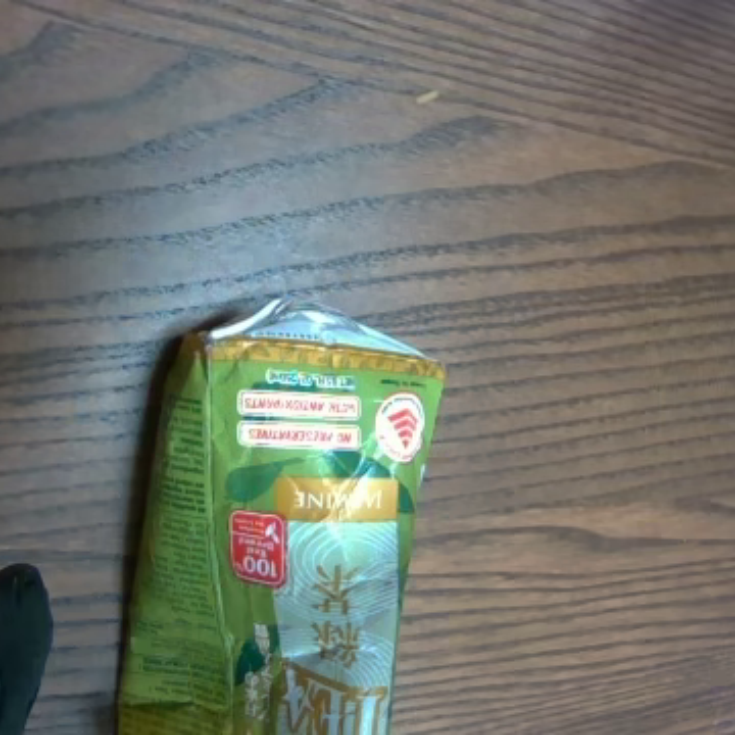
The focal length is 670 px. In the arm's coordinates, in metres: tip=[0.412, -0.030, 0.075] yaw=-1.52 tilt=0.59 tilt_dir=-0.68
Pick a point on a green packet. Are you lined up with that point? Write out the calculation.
Green packet: at (299, 411)
Spot straight below the gripper: (302, 536)
Gap right in the image ≈ -0.001 m
Gap up in the image ≈ 0.024 m
Image right, in the arm's axes = (cos(yaw), sin(yaw)) = (cos(-1.52), sin(-1.52)) = (0.051, -0.999)
Image up, in the arm's axes = (-sin(yaw), cos(yaw)) = (0.999, 0.051)
Move = gap right × image right + gap up × image up = -0.001 × (0.051, -0.999) + 0.024 × (0.999, 0.051) = (0.024, 0.002) m
Target = tip + move = (0.412, -0.030) + (0.024, 0.002) = (0.436, -0.028) m
Length of the move = √(0.024² + 0.002²) = 0.024 m
Lined up (within 0.02 m)? 0.024 ≥ 0.02, so no
